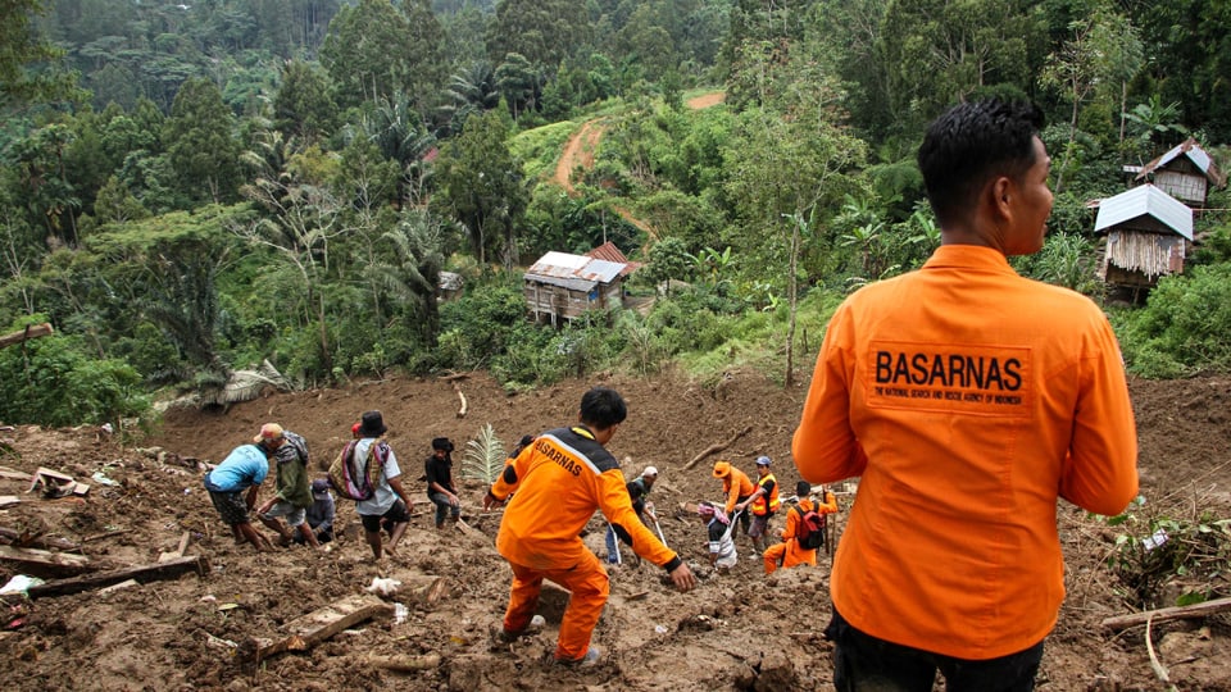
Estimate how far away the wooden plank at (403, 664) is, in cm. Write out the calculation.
Edges: (366, 663), (441, 661)
Actual span ≈ 38.2 cm
Span in pixels = √((441 − 366)² + (663 − 661)²) = 75 px
Focal length ≈ 770 px
Depth = focal length × actual span ÷ span in pixels = 770 × 38.2 ÷ 75 = 392.2 cm
